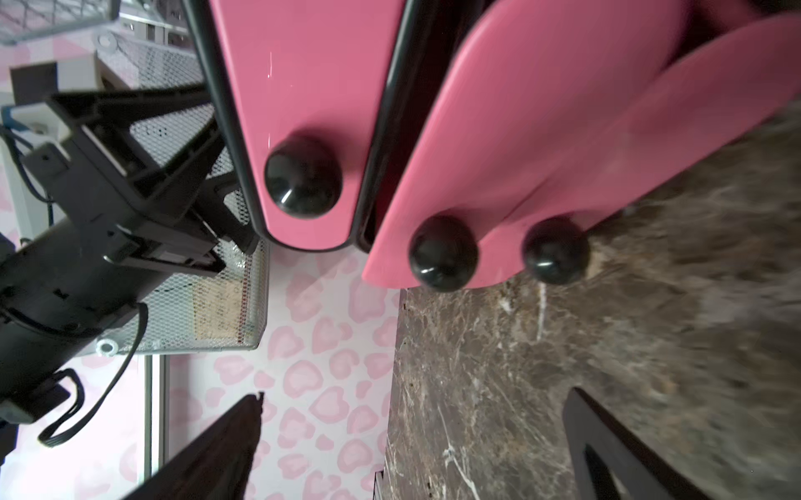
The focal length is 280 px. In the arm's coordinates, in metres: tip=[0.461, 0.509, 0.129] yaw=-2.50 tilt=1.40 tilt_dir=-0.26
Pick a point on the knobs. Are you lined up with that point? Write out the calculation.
Knobs: at (442, 253)
Where the gripper would land, going straight down: (659, 409)
Offset right in the picture ~ 0.011 m (measured in the arm's xy plane; from this camera angle, the point appears left of the landing spot)
Offset up in the picture ~ 0.051 m
Picture right, in the arm's axes = (cos(yaw), sin(yaw)) = (cos(-2.50), sin(-2.50)) = (-0.801, -0.598)
Picture up, in the arm's axes = (-sin(yaw), cos(yaw)) = (0.598, -0.801)
Move = offset right * picture right + offset up * picture up = 0.011 * (-0.801, -0.598) + 0.051 * (0.598, -0.801) = (0.022, -0.047) m
Goal = tip + move = (0.461, 0.509) + (0.022, -0.047) = (0.483, 0.462) m
Distance to move = sqrt(0.022**2 + (-0.047)**2) = 0.052 m
Lined up (within 0.02 m)? 0.052 >= 0.02, so no
